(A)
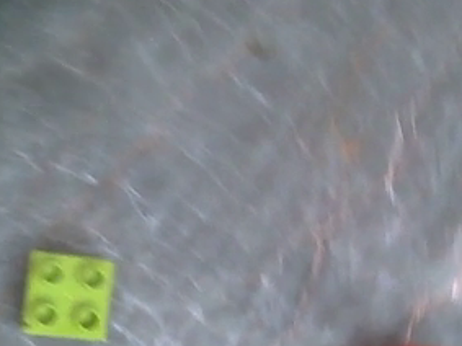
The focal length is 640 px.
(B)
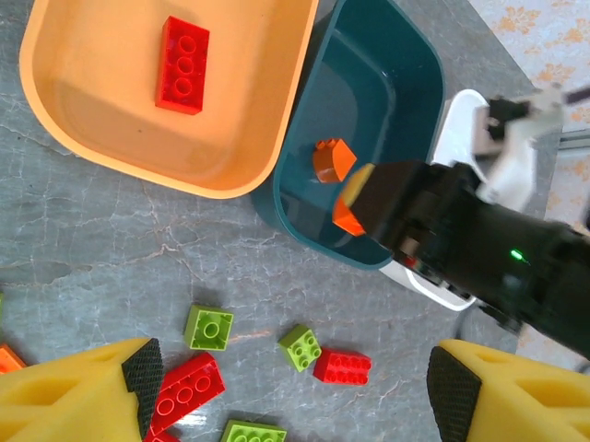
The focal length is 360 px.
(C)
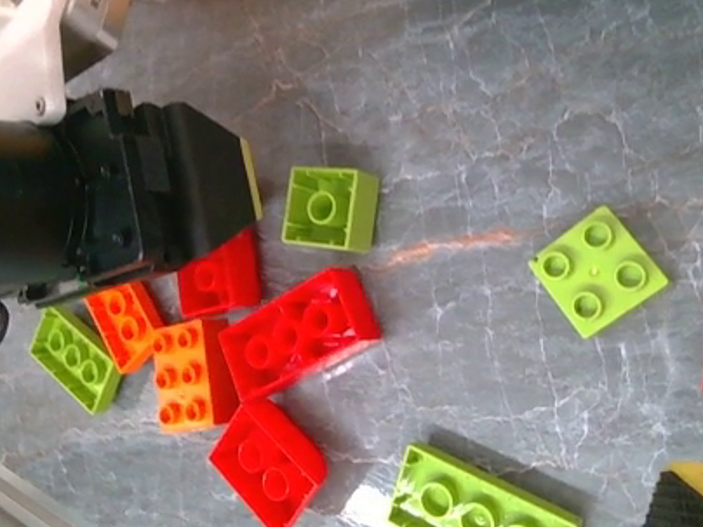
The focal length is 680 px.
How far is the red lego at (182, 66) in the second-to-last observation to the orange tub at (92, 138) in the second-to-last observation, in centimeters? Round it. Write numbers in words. nine centimetres
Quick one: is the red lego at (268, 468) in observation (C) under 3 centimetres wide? no
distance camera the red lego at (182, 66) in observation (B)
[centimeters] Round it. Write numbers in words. twenty-seven centimetres
